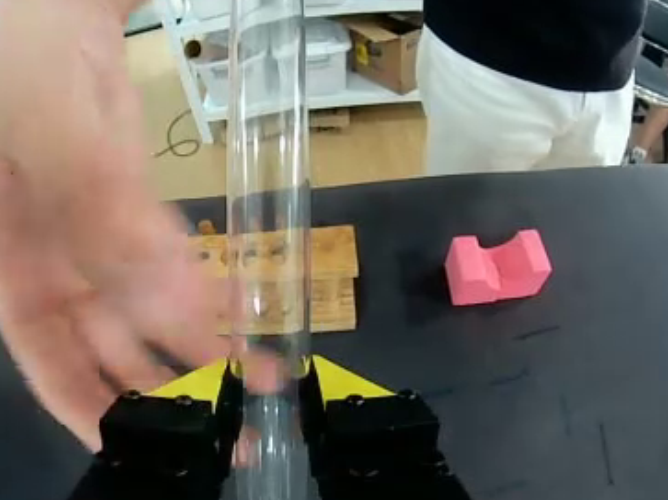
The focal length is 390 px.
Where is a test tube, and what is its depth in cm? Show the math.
Position in the image: (265, 50)
Edges: (229, 250), (308, 250)
Apparent size = 308 - 229 = 79 px
True size: about 2.1 cm
Distance = focal length * true size / apparent size = 390 * 2.1 / 79 = 10.4 cm
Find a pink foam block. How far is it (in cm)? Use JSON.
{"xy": [508, 271], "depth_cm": 27.3}
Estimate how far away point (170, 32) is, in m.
1.31
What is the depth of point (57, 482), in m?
0.22
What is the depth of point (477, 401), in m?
0.23
